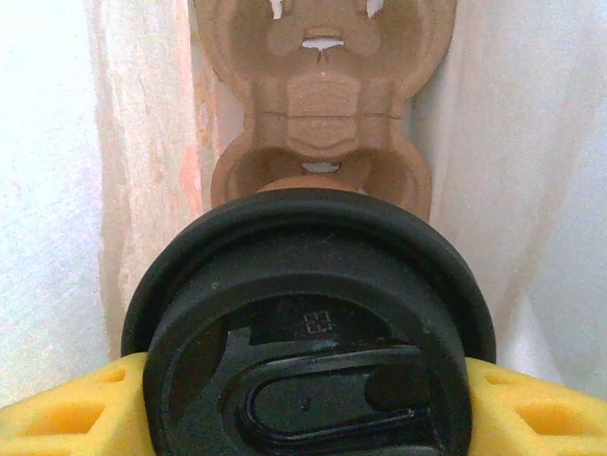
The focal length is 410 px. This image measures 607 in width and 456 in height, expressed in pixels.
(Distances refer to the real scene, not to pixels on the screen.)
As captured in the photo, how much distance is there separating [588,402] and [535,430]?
16 millimetres

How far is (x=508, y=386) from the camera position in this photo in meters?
0.075

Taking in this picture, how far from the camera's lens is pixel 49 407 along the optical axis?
0.233 feet

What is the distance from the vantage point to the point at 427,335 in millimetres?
75

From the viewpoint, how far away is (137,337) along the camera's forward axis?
0.092m

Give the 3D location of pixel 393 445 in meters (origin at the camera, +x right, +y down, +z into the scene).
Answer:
(0.019, 0.045, 0.084)

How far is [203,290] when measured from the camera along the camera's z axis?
76 mm

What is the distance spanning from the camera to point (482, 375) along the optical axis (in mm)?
80

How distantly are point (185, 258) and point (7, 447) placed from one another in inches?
1.63

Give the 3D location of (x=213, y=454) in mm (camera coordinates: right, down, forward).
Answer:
(-19, 48, 87)

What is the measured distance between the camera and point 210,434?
0.279 feet

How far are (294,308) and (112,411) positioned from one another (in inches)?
1.41

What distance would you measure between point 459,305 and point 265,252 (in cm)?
4.5

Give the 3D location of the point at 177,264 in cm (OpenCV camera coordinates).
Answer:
(-2.7, 0.8, 8.6)

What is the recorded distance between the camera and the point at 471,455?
3.19 inches

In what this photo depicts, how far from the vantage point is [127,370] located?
0.271 ft
